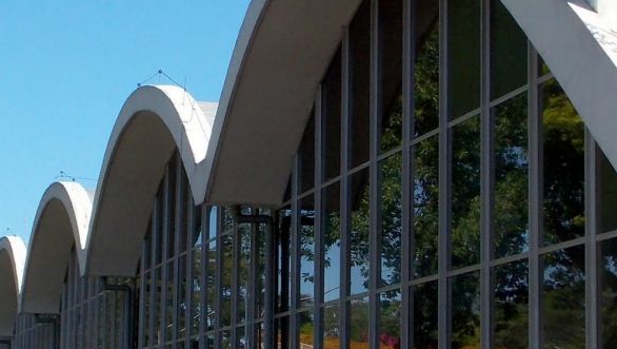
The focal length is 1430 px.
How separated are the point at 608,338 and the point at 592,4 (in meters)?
2.96

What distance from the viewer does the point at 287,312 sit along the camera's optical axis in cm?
2028

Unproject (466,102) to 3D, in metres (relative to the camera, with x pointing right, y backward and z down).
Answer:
(1.64, -14.83, -0.74)

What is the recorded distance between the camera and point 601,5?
10.5 meters

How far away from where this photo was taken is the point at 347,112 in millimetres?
18225

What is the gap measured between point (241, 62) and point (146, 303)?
11430 millimetres

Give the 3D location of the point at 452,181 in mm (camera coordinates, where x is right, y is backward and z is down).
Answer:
(1499, -14964, 77)

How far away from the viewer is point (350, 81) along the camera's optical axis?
715 inches

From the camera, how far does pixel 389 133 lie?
55.3 ft

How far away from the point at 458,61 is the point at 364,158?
2919mm

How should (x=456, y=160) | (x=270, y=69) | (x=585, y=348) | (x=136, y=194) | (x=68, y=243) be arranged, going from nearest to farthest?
(x=585, y=348), (x=456, y=160), (x=270, y=69), (x=136, y=194), (x=68, y=243)

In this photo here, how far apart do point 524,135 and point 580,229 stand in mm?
1384

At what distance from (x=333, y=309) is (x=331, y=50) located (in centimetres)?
340

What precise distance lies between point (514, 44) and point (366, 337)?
15.3 ft

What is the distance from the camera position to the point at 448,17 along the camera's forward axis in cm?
1531

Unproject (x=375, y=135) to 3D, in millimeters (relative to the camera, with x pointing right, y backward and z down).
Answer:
(799, -17123, -466)

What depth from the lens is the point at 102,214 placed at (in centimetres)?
2896

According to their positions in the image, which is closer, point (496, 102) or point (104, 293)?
point (496, 102)

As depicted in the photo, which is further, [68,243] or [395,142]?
[68,243]

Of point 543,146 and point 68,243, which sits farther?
point 68,243

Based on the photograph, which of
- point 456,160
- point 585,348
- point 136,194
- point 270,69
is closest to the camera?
point 585,348

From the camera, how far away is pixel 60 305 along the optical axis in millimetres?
38599

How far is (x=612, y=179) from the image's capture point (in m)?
12.0
